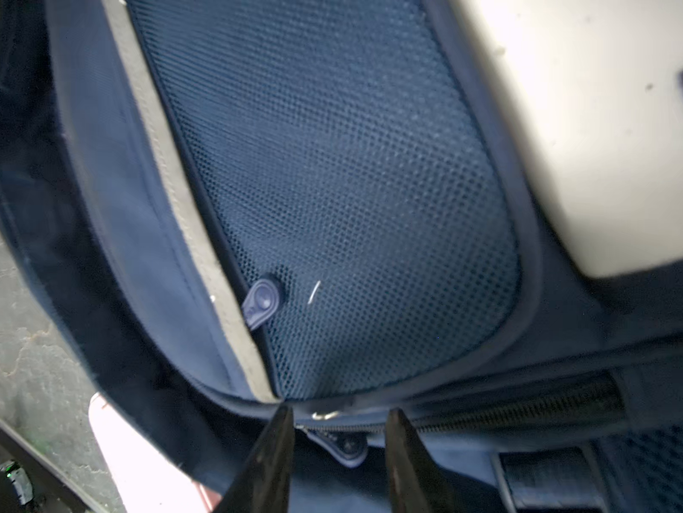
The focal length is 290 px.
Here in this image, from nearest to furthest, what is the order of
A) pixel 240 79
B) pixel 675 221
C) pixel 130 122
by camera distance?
pixel 675 221
pixel 240 79
pixel 130 122

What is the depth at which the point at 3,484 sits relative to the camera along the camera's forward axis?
0.997ft

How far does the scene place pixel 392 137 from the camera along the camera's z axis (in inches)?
2.91

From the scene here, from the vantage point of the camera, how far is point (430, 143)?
2.77 inches

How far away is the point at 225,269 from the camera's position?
10.8 cm

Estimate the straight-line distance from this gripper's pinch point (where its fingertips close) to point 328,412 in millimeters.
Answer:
6

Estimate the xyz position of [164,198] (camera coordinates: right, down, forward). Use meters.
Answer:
(-0.067, -0.021, 0.109)

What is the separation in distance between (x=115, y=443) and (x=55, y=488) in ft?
0.613

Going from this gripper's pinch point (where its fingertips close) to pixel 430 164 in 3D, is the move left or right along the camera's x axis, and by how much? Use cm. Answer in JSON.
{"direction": "right", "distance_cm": 2.3}

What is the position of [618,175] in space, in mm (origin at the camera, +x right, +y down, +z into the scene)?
(62, -17, 64)

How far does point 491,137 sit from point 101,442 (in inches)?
12.32

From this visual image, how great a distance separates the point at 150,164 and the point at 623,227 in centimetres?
14.8

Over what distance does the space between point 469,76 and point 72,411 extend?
1.364ft

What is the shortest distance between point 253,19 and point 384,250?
7.5cm

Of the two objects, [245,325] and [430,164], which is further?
[245,325]

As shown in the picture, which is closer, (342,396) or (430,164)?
(430,164)

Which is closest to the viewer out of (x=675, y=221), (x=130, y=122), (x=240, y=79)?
(x=675, y=221)

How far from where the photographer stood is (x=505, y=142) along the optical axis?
0.065 metres

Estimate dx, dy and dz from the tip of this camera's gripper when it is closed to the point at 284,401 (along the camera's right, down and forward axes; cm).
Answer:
(-2.1, 0.1, 1.4)

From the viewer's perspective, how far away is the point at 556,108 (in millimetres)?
65

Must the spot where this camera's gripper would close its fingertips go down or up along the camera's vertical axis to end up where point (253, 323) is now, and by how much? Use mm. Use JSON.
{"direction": "up", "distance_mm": 27}

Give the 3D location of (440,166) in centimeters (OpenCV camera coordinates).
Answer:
(2.4, -2.1, 7.1)

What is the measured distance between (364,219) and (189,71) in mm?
79

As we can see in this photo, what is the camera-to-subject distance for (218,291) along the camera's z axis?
109 millimetres

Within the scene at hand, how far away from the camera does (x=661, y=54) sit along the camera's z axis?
57 millimetres

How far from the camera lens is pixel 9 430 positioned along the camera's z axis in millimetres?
344

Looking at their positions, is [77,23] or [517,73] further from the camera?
[77,23]
